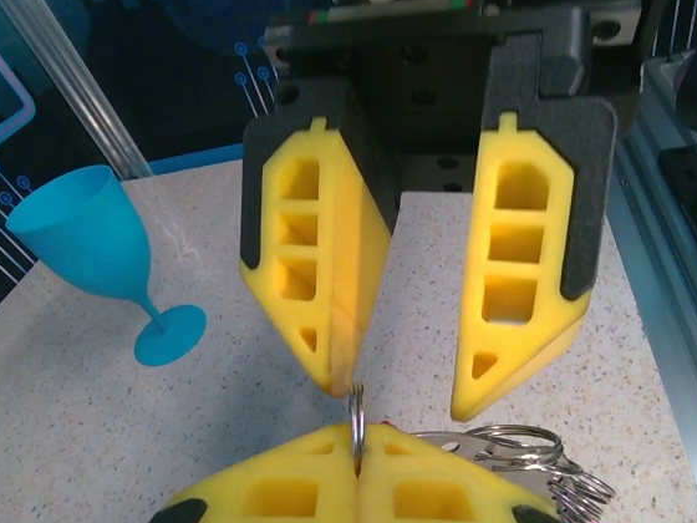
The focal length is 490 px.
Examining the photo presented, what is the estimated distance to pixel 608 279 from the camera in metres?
0.371

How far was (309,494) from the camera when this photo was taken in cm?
7.1

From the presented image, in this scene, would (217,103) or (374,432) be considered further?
(217,103)

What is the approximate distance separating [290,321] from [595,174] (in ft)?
0.240

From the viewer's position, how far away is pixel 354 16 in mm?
118

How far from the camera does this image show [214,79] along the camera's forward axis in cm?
72.1

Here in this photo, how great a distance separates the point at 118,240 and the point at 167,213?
0.305 meters

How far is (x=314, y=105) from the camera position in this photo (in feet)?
0.390

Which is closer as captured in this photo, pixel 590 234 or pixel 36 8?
pixel 590 234

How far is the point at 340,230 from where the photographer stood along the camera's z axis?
116mm

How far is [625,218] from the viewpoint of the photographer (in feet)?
1.389

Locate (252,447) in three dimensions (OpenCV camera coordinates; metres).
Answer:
(-0.071, 0.137, 0.351)

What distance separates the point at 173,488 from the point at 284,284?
0.296 m

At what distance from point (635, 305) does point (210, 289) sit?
0.387 metres

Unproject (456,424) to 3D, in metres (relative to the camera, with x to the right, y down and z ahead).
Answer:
(0.072, 0.109, 0.320)

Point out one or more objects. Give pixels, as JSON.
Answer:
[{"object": "keyring", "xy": [356, 414]}]

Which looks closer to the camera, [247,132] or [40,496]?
[247,132]

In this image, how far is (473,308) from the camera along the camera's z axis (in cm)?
10.1
